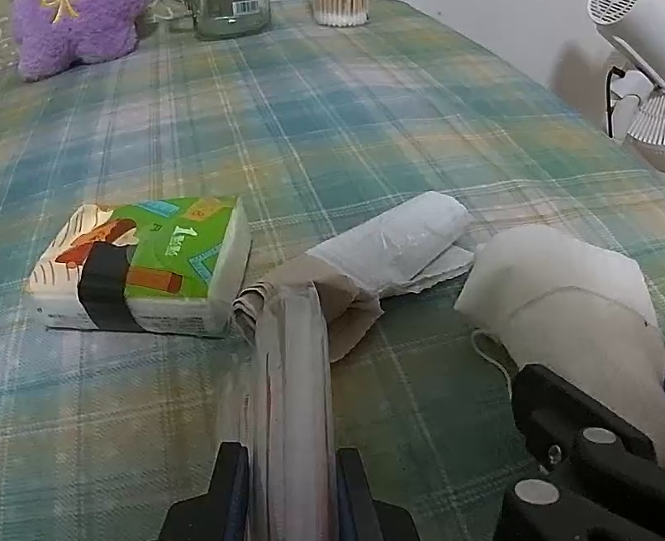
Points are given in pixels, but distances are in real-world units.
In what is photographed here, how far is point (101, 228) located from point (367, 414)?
11.7 centimetres

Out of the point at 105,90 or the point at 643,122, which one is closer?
the point at 105,90

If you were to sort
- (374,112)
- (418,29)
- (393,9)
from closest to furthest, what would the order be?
(374,112)
(418,29)
(393,9)

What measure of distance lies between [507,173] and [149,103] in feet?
0.776

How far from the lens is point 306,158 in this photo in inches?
9.98

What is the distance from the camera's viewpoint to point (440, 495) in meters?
0.125

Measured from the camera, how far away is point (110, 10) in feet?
1.296

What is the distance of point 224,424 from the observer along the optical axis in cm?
13.8

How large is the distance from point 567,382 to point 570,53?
2.427ft

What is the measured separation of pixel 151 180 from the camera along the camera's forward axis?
24.3 centimetres

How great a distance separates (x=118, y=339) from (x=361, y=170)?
0.138 metres

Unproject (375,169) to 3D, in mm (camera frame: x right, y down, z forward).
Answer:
(21, -50, 246)

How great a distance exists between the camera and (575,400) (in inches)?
3.96

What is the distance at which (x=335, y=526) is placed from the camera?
9.5cm

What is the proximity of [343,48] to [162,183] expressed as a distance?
22.9cm

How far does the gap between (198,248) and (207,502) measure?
0.096 m

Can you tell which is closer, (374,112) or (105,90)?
(374,112)

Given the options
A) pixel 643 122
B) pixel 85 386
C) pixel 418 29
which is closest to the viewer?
pixel 85 386

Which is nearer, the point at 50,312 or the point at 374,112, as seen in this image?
the point at 50,312

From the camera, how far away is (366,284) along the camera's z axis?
16.5 centimetres

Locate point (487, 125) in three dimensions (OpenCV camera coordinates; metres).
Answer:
(0.093, -0.087, 0.286)

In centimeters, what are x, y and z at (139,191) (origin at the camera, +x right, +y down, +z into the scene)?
(-9.4, -4.1, 23.7)

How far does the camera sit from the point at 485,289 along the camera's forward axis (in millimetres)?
153
